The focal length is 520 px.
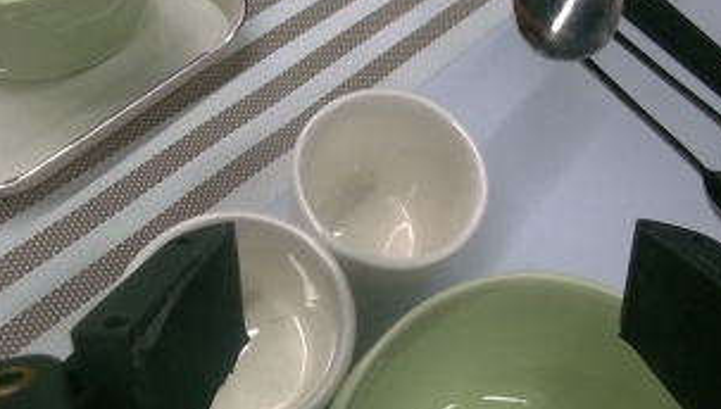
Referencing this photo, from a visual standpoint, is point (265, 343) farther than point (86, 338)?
Yes

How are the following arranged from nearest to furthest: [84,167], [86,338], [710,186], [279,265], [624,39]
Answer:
[86,338]
[279,265]
[84,167]
[710,186]
[624,39]

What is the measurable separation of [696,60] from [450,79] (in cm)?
16.2

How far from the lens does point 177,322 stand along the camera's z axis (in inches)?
2.86

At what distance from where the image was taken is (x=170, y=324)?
7.1 centimetres

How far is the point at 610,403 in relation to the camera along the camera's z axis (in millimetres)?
161

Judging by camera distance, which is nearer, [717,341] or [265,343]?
[717,341]

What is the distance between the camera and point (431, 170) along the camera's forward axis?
0.193 m

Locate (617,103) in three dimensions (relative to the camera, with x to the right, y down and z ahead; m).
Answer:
(0.144, -0.057, 0.284)

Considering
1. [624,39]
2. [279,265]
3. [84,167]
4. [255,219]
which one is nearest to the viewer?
[255,219]

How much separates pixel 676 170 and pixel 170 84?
25.8cm

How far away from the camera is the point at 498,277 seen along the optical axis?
0.453 ft

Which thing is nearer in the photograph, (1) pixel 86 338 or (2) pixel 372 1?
(1) pixel 86 338

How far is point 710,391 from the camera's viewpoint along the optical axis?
0.073 meters

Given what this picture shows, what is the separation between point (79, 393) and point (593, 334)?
5.43 inches

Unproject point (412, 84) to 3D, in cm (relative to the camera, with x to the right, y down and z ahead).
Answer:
(2.7, -6.1, 26.4)

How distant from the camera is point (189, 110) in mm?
235

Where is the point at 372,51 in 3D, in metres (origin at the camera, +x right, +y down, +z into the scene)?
(0.006, -0.079, 0.268)

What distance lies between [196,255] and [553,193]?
20.7 centimetres

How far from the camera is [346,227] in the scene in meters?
0.218

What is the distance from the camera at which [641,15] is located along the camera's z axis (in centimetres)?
31.4

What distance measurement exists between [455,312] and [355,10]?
0.193 metres

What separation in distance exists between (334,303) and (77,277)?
11.1 centimetres
